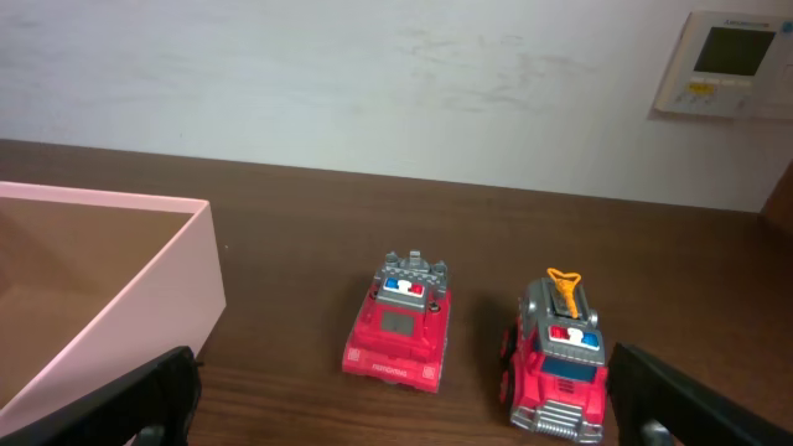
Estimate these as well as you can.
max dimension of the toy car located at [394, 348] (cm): 10.4
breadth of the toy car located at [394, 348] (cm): 6.5
